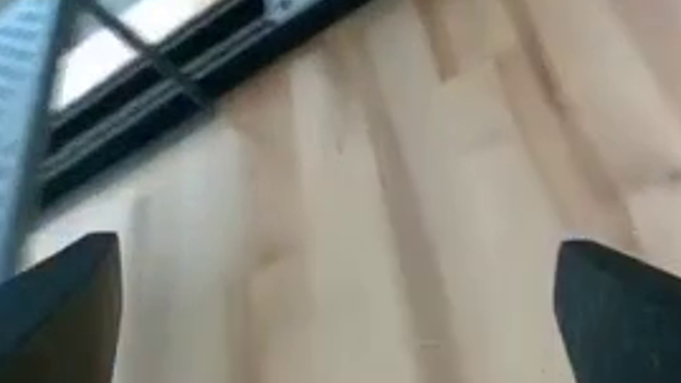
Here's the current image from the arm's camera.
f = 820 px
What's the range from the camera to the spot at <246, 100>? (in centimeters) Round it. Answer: 51 centimeters
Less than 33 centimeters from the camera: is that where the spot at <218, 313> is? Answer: nope
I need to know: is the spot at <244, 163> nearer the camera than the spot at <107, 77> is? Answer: yep
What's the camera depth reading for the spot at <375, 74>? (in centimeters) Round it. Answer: 45 centimeters
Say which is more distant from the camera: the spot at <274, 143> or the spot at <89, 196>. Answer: the spot at <89, 196>
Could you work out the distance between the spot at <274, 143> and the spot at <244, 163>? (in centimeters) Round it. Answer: 2 centimeters
